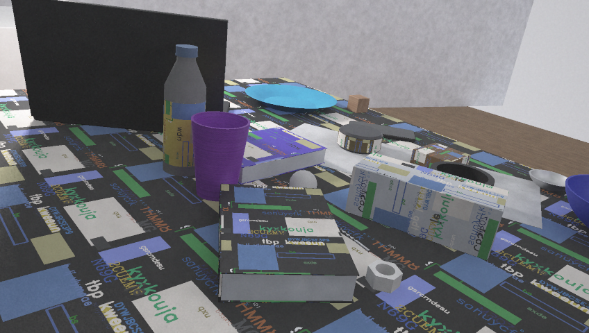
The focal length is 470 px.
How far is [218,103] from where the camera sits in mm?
824

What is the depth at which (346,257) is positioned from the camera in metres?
0.474

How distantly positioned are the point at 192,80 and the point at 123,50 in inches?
8.03

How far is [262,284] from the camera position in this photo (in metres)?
0.439

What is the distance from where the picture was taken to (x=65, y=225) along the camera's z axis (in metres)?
0.526

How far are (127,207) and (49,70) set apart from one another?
1.171ft

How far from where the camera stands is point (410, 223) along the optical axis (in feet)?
1.975

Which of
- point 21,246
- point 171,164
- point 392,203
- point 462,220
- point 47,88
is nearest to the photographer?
point 21,246

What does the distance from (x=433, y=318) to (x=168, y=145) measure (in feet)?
1.395

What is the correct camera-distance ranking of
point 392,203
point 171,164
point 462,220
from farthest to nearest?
point 171,164 > point 392,203 > point 462,220

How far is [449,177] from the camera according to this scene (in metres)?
0.623

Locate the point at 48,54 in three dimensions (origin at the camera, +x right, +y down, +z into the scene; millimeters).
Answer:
(-405, -185, 769)

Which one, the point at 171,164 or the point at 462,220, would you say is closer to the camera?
the point at 462,220

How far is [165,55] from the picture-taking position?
77.7cm

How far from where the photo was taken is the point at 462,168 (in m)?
0.739

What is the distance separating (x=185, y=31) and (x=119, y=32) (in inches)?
4.14

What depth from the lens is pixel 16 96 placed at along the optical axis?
0.941m

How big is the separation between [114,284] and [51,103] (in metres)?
0.501

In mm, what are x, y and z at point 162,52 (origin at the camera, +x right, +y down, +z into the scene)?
(-220, -190, 774)

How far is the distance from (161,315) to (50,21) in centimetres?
56.1

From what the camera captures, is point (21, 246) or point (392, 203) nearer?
point (21, 246)

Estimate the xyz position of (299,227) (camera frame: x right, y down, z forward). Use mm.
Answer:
(6, 68, 521)
